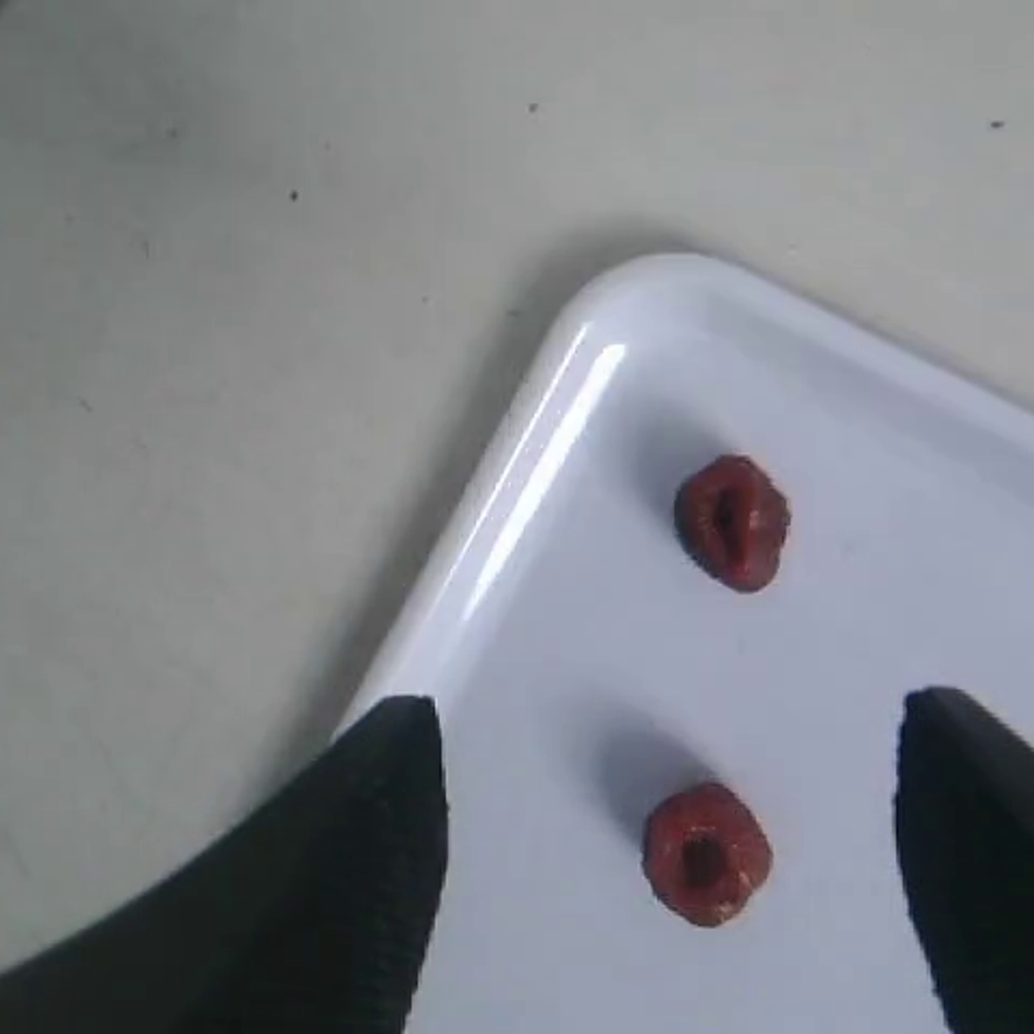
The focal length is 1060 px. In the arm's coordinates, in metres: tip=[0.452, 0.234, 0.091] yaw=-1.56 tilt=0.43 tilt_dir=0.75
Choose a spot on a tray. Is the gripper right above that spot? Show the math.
Tray: at (976, 550)
Spot straight below the gripper: (811, 616)
Offset right in the image ~ 0.033 m
Offset up in the image ~ 0.016 m
Image right, in the arm's axes = (cos(yaw), sin(yaw)) = (cos(-1.56), sin(-1.56)) = (0.011, -1.000)
Image up, in the arm's axes = (-sin(yaw), cos(yaw)) = (1.000, 0.011)
Move = offset right * image right + offset up * image up = 0.033 * (0.011, -1.000) + 0.016 * (1.000, 0.011) = (0.016, -0.033) m
Goal = tip + move = (0.452, 0.234) + (0.016, -0.033) = (0.468, 0.201) m
Length of the move = sqrt(0.016**2 + (-0.033)**2) = 0.037 m
Lined up (within 0.02 m)? 0.037 >= 0.02, so no
